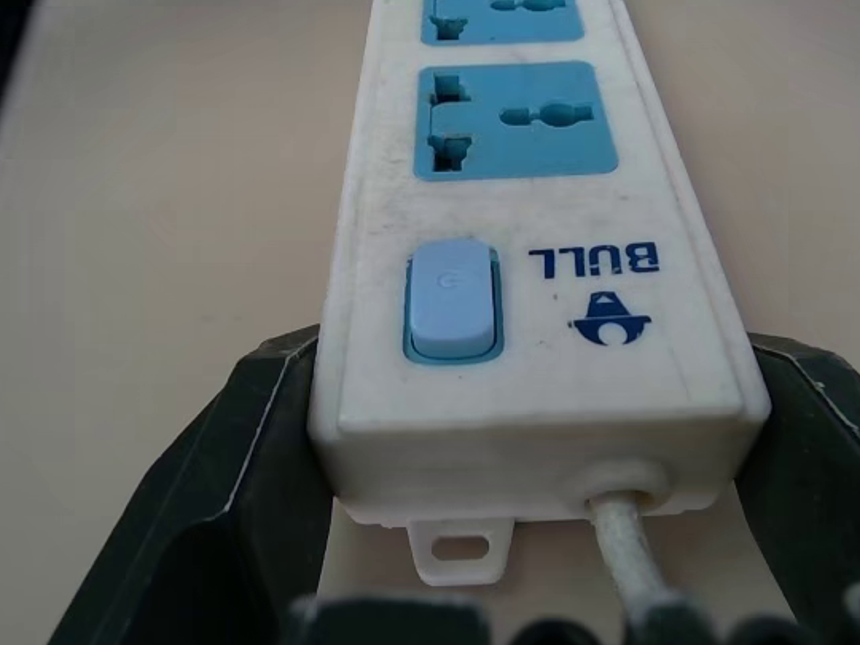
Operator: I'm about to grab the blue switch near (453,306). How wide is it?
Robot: 0.4 in.
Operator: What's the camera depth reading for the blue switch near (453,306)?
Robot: 3.0 in.
